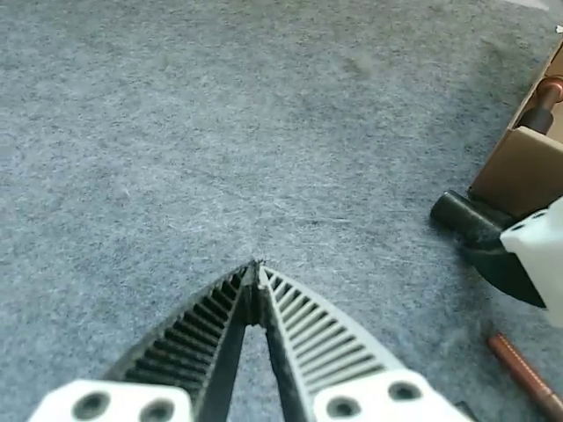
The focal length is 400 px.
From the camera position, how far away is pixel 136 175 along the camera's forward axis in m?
0.24

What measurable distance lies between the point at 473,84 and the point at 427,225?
0.14m

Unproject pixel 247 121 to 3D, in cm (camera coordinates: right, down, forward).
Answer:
(-2.3, -6.0, 26.6)

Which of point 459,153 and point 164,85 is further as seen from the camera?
point 164,85

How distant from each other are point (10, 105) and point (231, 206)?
0.18m

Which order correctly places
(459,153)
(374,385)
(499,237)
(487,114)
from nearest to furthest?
(374,385) → (499,237) → (459,153) → (487,114)

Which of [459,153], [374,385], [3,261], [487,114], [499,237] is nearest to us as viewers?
[374,385]

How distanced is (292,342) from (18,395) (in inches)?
5.73

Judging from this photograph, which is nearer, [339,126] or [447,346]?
[447,346]

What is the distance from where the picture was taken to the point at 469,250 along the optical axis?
19.5 centimetres

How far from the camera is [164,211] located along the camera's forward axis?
224mm

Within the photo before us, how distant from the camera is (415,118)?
268mm

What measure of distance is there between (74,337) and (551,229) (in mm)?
204

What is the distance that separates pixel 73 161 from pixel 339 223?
16.7cm

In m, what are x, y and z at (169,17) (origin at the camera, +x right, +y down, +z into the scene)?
(-0.096, -0.166, 0.341)

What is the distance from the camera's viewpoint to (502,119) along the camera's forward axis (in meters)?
0.27

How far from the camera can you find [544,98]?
0.26m

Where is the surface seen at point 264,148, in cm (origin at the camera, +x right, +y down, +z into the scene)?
(-1.1, -4.0, 25.2)

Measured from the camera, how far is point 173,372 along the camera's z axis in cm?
8.3

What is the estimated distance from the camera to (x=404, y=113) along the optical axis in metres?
0.27

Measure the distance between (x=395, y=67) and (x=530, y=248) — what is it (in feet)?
0.64

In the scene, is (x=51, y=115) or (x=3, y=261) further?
(x=51, y=115)

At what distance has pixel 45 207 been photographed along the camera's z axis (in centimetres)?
22.6
